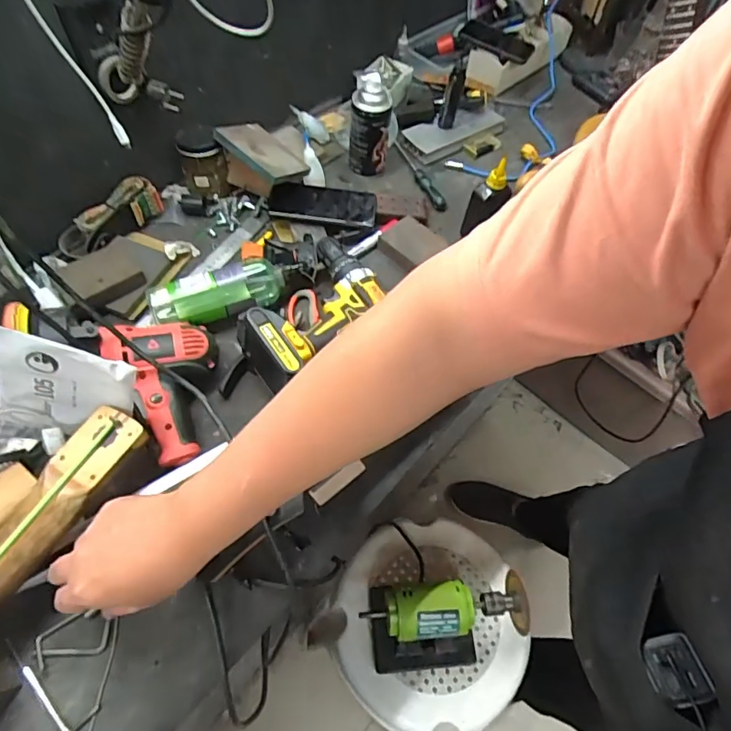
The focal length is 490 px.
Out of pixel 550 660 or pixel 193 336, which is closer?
pixel 193 336

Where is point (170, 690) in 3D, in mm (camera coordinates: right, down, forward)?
(-182, 305, 463)

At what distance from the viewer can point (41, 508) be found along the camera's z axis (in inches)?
17.82

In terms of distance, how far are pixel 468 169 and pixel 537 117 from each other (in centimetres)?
21.9

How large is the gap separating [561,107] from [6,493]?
112.4 centimetres

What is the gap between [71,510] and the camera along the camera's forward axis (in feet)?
1.54

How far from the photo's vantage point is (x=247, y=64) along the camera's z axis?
797 mm

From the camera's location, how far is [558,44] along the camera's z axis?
3.526ft

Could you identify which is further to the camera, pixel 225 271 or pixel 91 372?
pixel 225 271

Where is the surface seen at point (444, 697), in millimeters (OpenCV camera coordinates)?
(120, 502, 747)

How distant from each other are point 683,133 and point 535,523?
1186 millimetres

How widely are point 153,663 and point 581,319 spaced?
19.16 inches

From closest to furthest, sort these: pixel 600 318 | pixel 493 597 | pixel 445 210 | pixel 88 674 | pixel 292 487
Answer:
pixel 600 318 → pixel 292 487 → pixel 88 674 → pixel 493 597 → pixel 445 210

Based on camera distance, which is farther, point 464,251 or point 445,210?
point 445,210

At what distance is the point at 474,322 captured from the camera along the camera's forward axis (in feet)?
0.96

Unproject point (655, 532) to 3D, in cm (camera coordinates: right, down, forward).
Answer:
(30.1, 17.3, 51.3)

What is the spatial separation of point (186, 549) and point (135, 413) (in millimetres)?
198

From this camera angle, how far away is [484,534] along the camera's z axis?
1.31 m

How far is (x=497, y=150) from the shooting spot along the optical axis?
0.91 meters

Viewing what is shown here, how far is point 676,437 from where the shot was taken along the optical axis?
4.319 feet

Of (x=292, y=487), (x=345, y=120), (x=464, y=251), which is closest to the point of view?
(x=464, y=251)

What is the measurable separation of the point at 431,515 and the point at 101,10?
124.3 cm

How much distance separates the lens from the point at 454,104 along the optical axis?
34.65 inches
